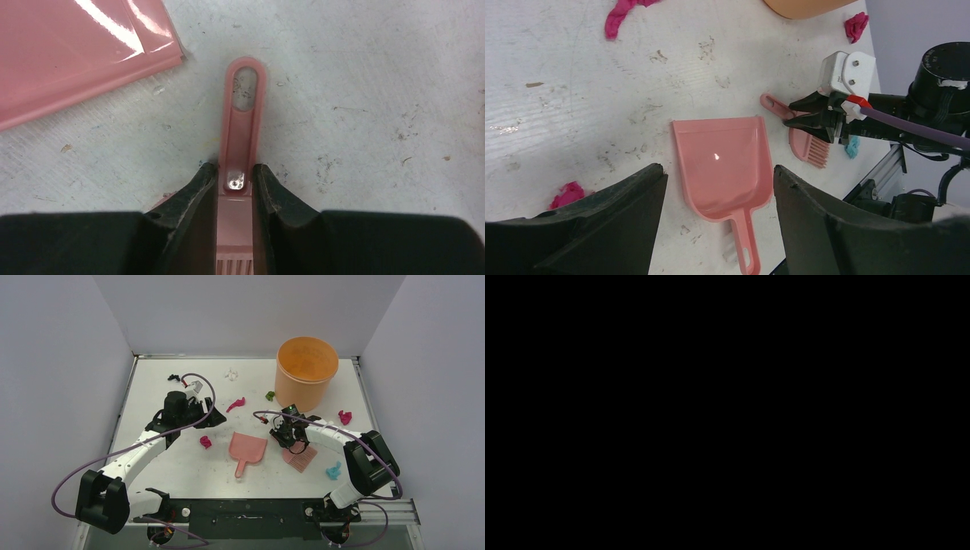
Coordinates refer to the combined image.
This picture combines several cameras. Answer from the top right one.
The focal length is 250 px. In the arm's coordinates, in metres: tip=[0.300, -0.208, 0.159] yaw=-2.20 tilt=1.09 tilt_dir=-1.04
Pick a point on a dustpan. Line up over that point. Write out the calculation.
Dustpan: at (725, 166)
Spot straight below the gripper: (638, 162)
Offset right in the picture ≈ 0.118 m
Offset up in the picture ≈ -0.006 m
Picture right, in the arm's axes = (cos(yaw), sin(yaw)) = (cos(-2.20), sin(-2.20)) = (-0.589, -0.808)
Picture up, in the arm's axes = (-sin(yaw), cos(yaw)) = (0.808, -0.589)
Move = offset right * picture right + offset up * picture up = 0.118 * (-0.589, -0.808) + (-0.006) * (0.808, -0.589) = (-0.074, -0.092) m
Goal = tip + move = (0.300, -0.208) + (-0.074, -0.092) = (0.226, -0.300) m
Distance to move = sqrt((-0.074)^2 + (-0.092)^2) = 0.118 m
Lined up before moving (within 0.02 m)? 0.118 >= 0.02, so no
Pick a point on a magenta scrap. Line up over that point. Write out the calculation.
Magenta scrap: at (568, 194)
Spot straight below the gripper: (638, 162)
Offset right in the picture ≈ -0.065 m
Offset up in the picture ≈ -0.026 m
Picture right, in the arm's axes = (cos(yaw), sin(yaw)) = (cos(-2.20), sin(-2.20)) = (-0.589, -0.808)
Picture up, in the arm's axes = (-sin(yaw), cos(yaw)) = (0.808, -0.589)
Move = offset right * picture right + offset up * picture up = -0.065 * (-0.589, -0.808) + (-0.026) * (0.808, -0.589) = (0.017, 0.068) m
Goal = tip + move = (0.300, -0.208) + (0.017, 0.068) = (0.317, -0.140) m
Distance to move = sqrt(0.017^2 + 0.068^2) = 0.070 m
Lined up before moving (within 0.02 m)? 0.070 >= 0.02, so no
